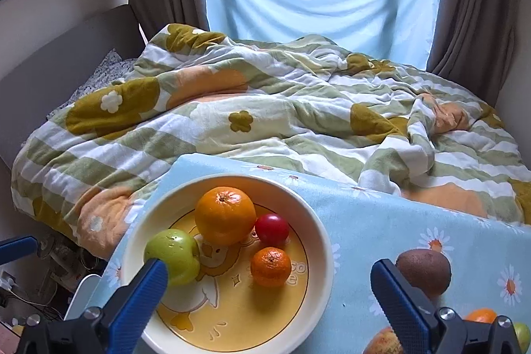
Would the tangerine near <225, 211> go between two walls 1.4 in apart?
No.

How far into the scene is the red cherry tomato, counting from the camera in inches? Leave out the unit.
9.0

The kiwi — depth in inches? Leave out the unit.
7.3

